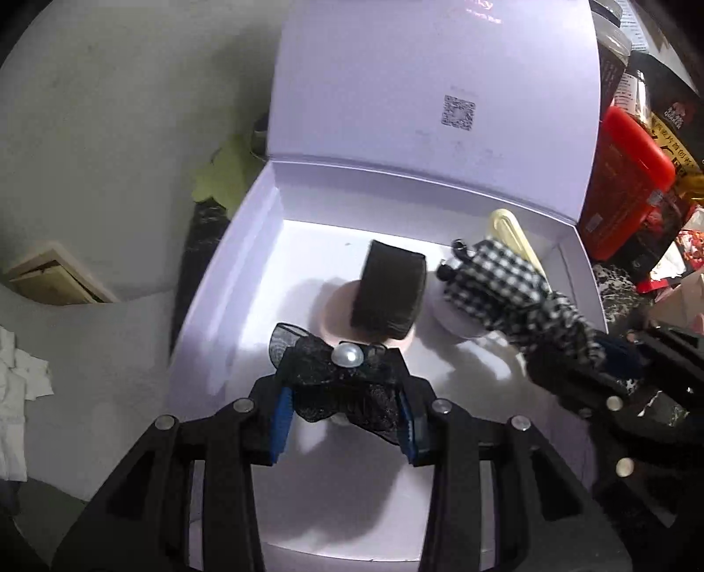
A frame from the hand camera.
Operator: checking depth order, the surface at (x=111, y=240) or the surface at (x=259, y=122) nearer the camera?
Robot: surface at (x=259, y=122)
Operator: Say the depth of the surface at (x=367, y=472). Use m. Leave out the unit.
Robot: 0.117
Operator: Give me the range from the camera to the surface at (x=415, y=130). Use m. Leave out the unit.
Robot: 0.133
